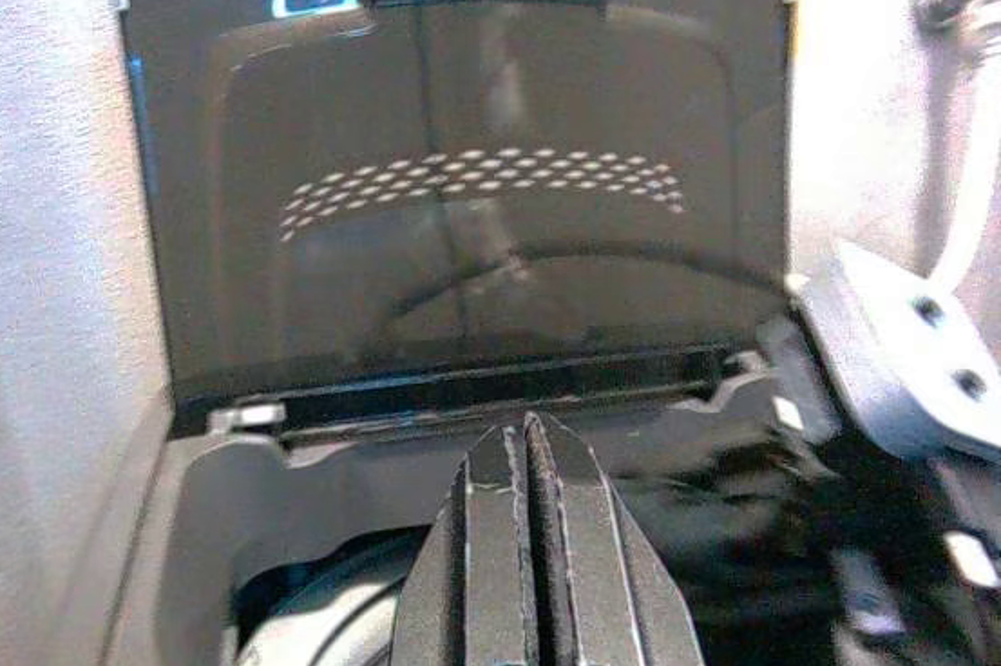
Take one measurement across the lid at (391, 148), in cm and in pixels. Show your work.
Real span ≈ 42.6 cm
Opposite edges: (144, 176), (785, 106)
Span in the image = √((785 − 144)² + (176 − 106)²) = 645 px
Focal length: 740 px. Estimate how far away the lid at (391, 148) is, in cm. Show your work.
Distance = focal length × real span ÷ span in the image = 740 × 42.6 ÷ 645 = 48.9 cm
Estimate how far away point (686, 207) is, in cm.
51.2
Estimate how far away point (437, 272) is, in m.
0.487
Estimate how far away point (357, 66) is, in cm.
43.7
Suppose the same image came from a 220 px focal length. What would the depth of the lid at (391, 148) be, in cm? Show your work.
Distance = focal length × real span ÷ span in the image = 220 × 42.6 ÷ 645 = 14.5 cm
